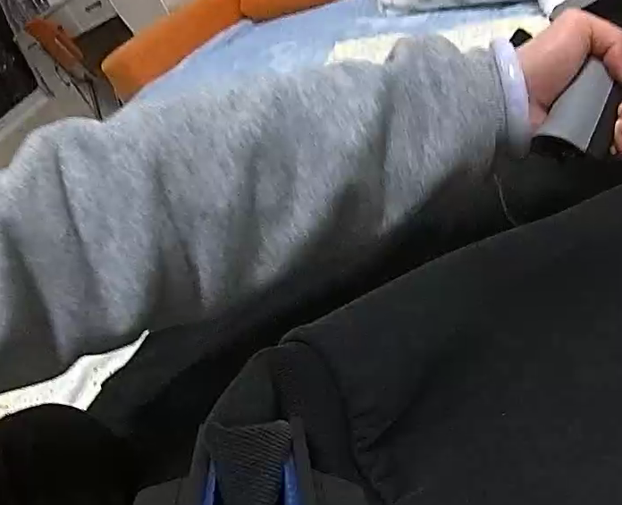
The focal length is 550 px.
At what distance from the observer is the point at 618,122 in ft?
0.952

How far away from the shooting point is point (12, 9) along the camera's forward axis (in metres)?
2.465

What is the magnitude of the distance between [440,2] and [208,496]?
42.64 inches

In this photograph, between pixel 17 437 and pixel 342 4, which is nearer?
pixel 17 437

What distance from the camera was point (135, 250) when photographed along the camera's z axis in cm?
24.1

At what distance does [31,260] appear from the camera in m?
0.229

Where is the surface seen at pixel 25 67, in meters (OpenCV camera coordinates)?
(-1.577, -1.078, 2.657)

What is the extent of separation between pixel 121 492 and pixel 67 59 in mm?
2392

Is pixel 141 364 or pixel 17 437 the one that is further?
pixel 141 364

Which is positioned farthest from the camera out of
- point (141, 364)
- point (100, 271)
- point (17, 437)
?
point (141, 364)

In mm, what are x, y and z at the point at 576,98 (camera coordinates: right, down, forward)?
(158, -92, 287)

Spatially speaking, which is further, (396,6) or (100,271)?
(396,6)

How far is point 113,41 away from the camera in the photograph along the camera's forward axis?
2.099 metres

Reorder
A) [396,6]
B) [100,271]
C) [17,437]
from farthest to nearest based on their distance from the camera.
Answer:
[396,6]
[17,437]
[100,271]

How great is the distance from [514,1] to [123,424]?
96.2cm

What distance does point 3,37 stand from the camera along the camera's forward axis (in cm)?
253.0

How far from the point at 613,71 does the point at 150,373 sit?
47.9 centimetres

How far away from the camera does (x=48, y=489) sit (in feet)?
1.106

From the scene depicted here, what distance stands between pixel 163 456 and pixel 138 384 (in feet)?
0.360

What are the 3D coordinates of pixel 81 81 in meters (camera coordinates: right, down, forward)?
(-1.164, -0.906, 2.560)

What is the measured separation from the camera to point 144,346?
56.5 centimetres

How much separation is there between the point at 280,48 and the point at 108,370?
0.859 m

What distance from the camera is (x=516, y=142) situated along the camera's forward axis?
0.951ft
